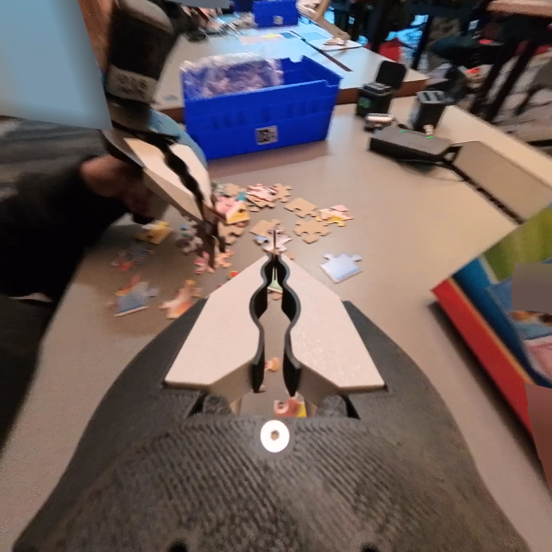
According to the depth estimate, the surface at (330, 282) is 11 in from the camera.
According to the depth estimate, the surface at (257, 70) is 20 in from the camera.
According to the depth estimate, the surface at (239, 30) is 51 in from the camera.
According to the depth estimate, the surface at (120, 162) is 10 in from the camera.
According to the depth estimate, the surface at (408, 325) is 9 in from the camera.
